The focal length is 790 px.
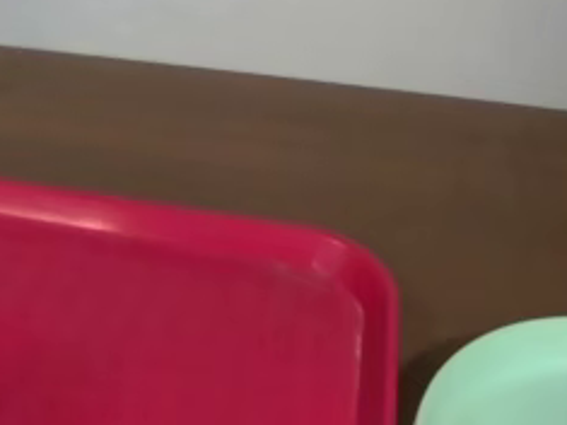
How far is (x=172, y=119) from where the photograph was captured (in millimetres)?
544

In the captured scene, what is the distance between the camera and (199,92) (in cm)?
58.7

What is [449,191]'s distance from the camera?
499 mm

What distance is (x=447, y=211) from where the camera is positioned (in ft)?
1.572

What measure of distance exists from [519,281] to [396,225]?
7.4 cm

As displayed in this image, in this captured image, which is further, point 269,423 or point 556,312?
point 556,312

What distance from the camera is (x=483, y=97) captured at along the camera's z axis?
0.620 metres

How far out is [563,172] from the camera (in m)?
0.533

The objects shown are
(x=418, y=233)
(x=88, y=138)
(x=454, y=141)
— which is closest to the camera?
(x=418, y=233)

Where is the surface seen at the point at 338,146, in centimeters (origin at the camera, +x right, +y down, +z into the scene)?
(3.7, -4.6, 53.6)

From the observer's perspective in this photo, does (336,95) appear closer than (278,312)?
No

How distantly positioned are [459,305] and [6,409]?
222 millimetres

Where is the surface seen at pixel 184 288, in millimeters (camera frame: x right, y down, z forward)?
(-50, 37, 391)

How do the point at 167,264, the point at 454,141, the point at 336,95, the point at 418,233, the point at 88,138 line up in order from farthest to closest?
the point at 336,95, the point at 454,141, the point at 88,138, the point at 418,233, the point at 167,264

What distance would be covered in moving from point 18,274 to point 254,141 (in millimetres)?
200

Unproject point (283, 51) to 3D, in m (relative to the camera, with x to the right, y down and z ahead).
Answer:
(-0.001, -0.127, 0.614)

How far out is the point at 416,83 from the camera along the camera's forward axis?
0.619m

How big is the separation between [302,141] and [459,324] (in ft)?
0.637

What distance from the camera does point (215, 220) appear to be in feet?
1.364

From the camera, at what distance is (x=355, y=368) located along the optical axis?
35.8 centimetres

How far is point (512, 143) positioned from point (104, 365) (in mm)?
348

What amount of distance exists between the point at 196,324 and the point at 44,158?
182 mm

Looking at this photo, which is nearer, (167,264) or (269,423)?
(269,423)
